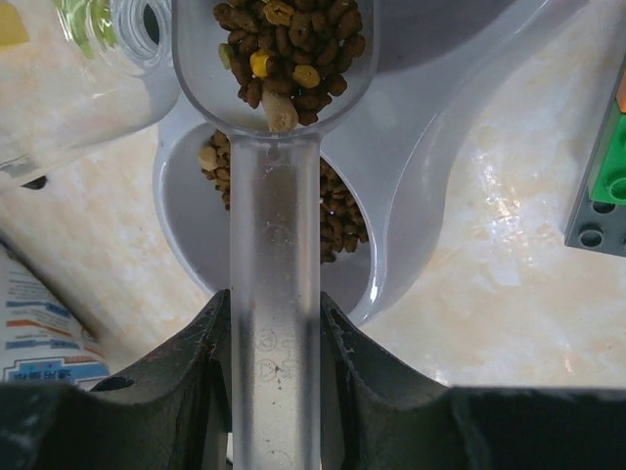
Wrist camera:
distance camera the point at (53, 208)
~39.0 cm.

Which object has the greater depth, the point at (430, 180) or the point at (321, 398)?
The point at (430, 180).

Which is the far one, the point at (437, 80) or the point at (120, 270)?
The point at (120, 270).

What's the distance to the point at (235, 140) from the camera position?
~11.5 cm.

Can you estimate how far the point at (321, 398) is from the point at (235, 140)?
~7.0 cm.

